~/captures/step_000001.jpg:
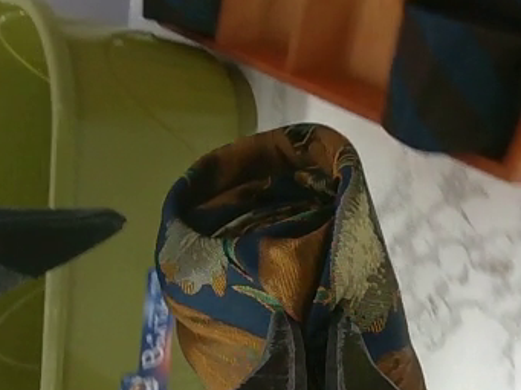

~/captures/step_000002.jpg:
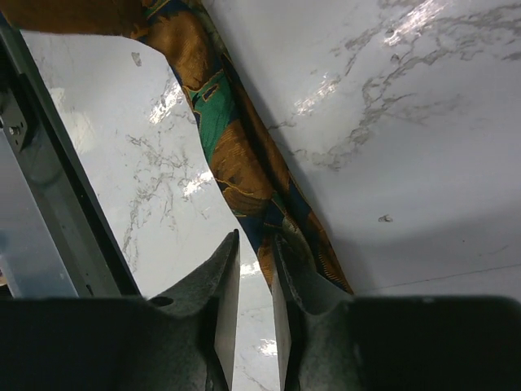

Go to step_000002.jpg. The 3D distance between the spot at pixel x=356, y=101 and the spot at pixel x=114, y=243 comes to 26.3 cm.
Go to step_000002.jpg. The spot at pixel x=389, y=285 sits 13.0 cm from the camera.
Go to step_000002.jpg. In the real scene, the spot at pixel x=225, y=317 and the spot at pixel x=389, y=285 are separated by 8.1 cm, point to point.
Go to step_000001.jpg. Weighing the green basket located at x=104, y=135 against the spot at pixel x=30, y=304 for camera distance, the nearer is the green basket located at x=104, y=135.
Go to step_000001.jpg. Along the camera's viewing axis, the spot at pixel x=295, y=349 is 11.3 cm out.
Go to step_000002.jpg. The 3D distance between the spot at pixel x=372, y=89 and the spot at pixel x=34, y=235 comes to 48.6 cm.
